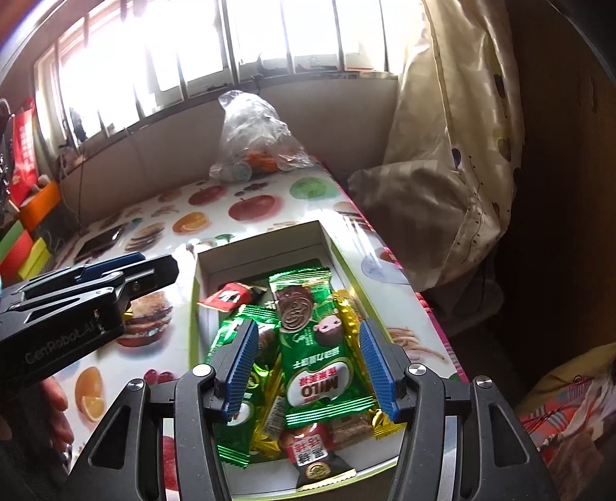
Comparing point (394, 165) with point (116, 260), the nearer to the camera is point (116, 260).
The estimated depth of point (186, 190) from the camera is fifty-one centimetres.
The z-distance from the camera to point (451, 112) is thirty-six centimetres.
